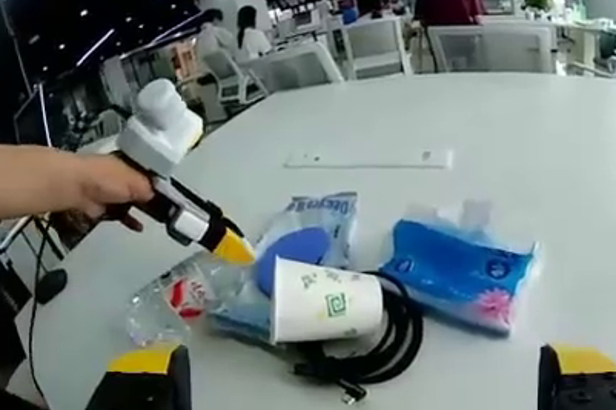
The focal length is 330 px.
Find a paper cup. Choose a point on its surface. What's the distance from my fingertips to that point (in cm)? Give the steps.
Where the fingertips would meet: pixel (382, 338), depth: about 12.8 cm
Paper cup: pixel (320, 303), depth: about 24.3 cm
Forward = object depth - fingertip depth = 24.3 - 12.8 = 11.5 cm
Right of the fingertips: about -3.9 cm
Down from the fingertips: about 2.0 cm
Total distance = sqrt(forward^2 + right^2 + down^2) = sqrt(11.5^2 + (-3.9)^2 + 2.0^2) = 12.3 cm
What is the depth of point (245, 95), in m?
3.159
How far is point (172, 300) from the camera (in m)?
0.317
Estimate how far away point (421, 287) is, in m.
0.292
